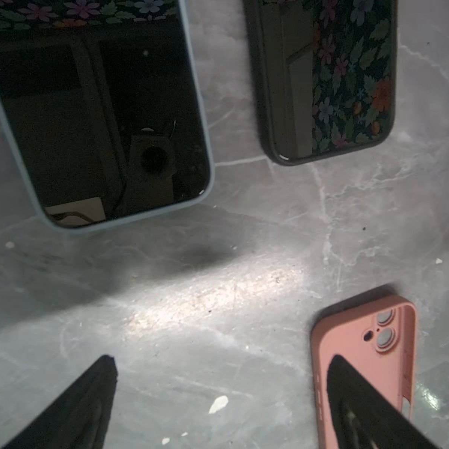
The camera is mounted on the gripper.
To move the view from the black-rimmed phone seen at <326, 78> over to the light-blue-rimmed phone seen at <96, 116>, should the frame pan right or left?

Left.

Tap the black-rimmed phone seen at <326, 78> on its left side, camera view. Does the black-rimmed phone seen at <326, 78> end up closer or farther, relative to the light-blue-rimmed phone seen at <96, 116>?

Farther.

